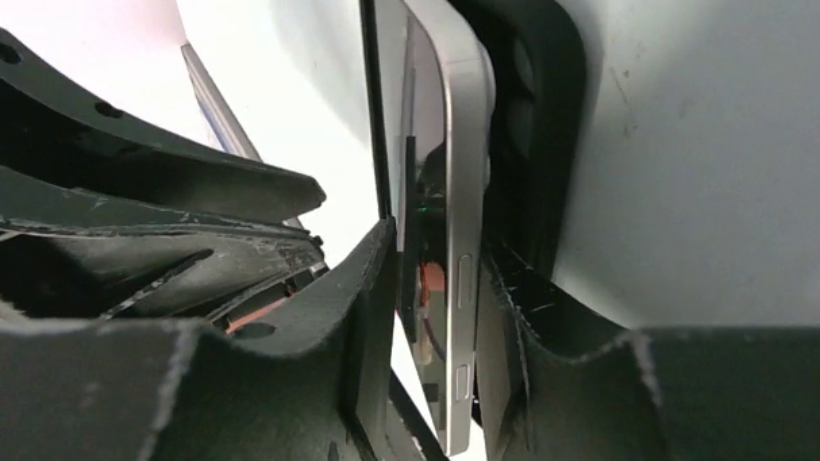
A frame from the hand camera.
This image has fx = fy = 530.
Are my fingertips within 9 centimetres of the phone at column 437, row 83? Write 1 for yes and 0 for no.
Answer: 1
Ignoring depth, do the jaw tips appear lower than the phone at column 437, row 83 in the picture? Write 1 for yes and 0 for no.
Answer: 1
